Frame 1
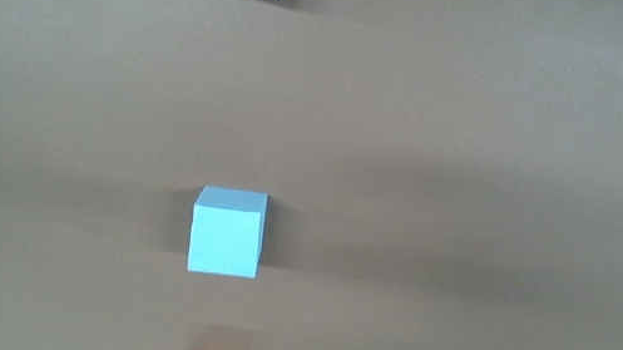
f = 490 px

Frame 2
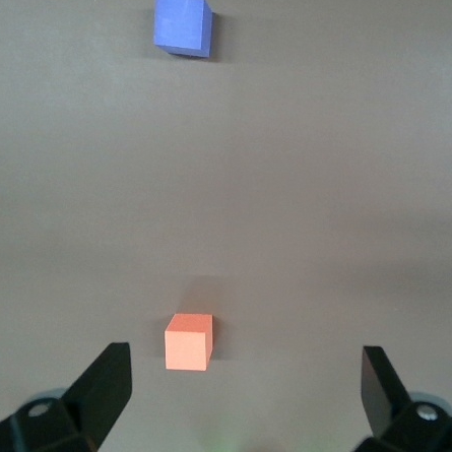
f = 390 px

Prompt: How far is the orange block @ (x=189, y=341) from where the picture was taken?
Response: 0.579 meters

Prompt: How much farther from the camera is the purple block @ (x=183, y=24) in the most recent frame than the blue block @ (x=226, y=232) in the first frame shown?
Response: 0.074 meters

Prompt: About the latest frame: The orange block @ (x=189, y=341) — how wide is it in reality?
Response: 0.074 meters

